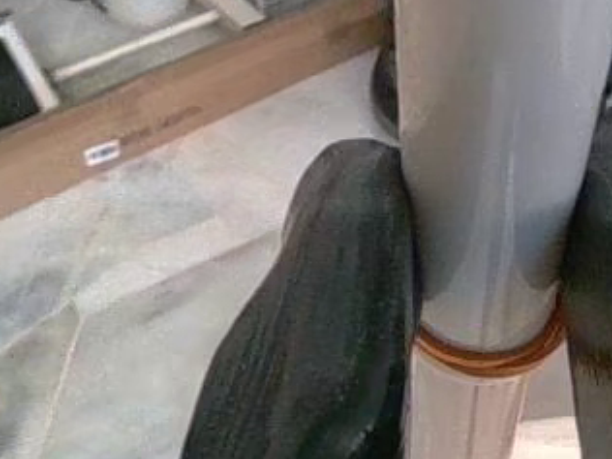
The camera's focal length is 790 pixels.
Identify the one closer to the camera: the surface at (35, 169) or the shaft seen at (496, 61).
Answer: The shaft seen at (496, 61).
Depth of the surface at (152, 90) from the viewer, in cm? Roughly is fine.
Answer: 118 cm.
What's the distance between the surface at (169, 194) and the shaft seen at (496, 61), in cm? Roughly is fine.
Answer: 111 cm.
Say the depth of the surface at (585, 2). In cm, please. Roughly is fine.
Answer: 6 cm.
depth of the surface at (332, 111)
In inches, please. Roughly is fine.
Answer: 49 in.
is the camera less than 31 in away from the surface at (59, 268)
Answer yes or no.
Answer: No.
